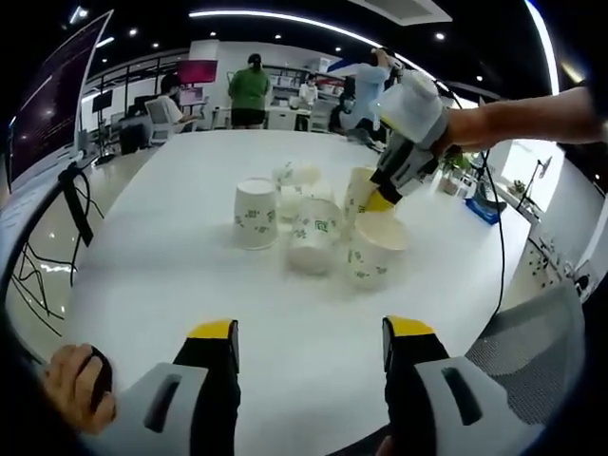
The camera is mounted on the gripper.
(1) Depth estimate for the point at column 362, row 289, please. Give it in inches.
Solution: I'd say 10.0 inches.
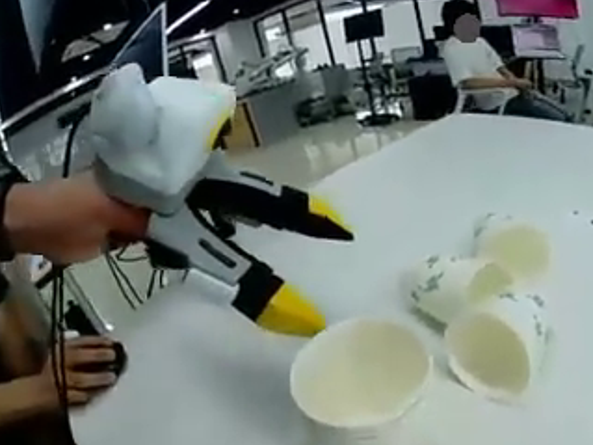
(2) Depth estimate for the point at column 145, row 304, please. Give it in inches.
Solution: I'd say 22.1 inches.
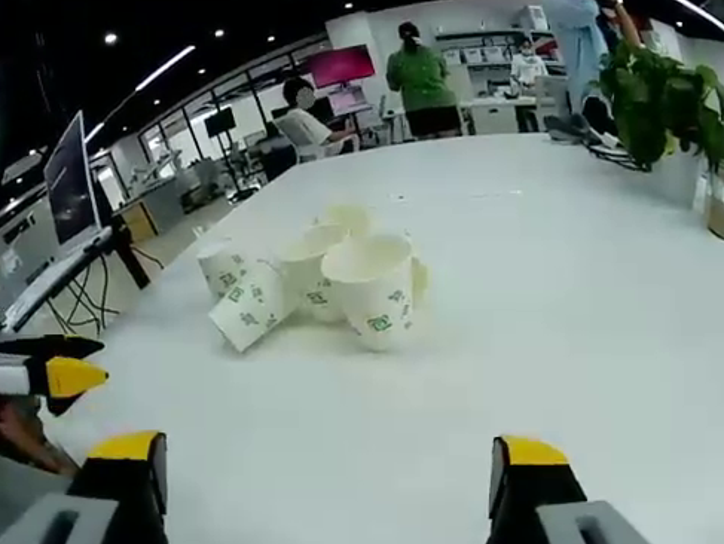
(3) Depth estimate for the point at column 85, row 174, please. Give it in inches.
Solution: I'd say 14.5 inches.
